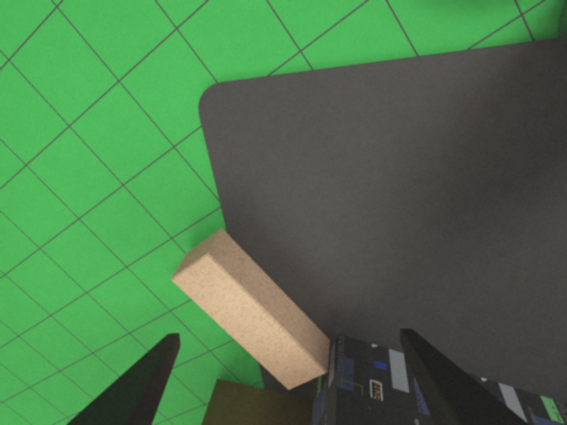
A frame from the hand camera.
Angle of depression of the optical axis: 61°
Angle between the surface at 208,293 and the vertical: 90°
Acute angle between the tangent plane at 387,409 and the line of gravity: 0°
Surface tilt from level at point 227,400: 90°
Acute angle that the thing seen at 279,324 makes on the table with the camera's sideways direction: 50°
